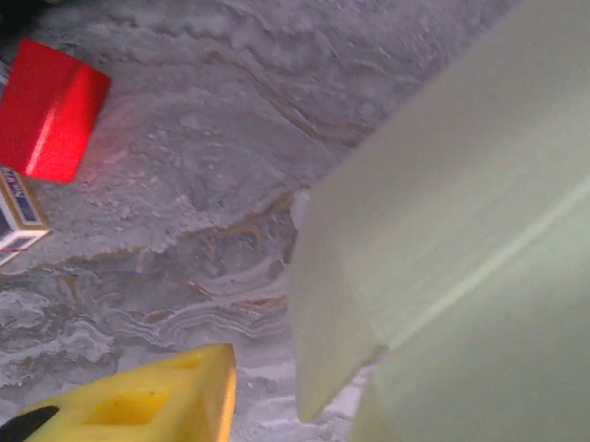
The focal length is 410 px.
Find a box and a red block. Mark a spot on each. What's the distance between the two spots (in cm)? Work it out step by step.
Box: at (9, 217), depth ≈ 20.2 cm
Red block: at (37, 135), depth ≈ 18.9 cm
Gap across the image ≈ 4.4 cm
Depth gap = 20.2 − 18.9 = 1.3 cm
Distance = √(gap across the image² + depth gap²) = √(4.4² + 1.3²) = 4.6 cm
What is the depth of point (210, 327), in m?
0.202
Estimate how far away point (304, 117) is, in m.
0.198
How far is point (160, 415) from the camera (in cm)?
6.2
